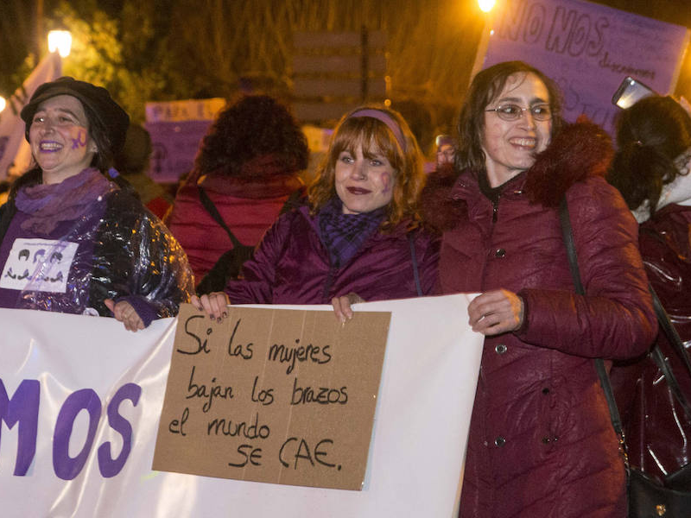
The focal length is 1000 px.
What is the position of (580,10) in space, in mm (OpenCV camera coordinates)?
(1473, -1554, 6268)

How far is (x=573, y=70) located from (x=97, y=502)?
4.25 metres

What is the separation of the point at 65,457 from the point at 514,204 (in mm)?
1705

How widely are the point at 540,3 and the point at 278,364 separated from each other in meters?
3.90

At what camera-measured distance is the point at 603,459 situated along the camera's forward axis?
9.30 ft

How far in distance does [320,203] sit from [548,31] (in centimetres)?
295

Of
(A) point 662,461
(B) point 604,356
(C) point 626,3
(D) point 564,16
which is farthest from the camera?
(C) point 626,3

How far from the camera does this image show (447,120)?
20568 millimetres

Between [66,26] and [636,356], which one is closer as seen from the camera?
[636,356]

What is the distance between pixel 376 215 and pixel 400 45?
18.6 m

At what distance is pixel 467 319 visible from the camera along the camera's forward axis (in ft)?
9.69

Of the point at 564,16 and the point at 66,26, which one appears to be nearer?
the point at 564,16

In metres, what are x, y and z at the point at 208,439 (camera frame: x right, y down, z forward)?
(-0.43, 0.57, 3.15)

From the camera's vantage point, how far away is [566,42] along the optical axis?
20.4ft

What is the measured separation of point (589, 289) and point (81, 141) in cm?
205

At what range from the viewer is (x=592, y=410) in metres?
2.87

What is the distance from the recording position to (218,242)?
497 centimetres

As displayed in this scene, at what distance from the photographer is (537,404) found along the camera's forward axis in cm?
289

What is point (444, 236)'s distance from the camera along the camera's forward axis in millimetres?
3320

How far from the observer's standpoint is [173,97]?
23416 millimetres

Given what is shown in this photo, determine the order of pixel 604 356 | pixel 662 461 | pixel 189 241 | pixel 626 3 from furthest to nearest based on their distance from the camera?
pixel 626 3 > pixel 189 241 > pixel 662 461 > pixel 604 356

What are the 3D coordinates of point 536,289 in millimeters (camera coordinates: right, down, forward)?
(533, 85, 2790)

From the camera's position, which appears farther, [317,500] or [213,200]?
[213,200]
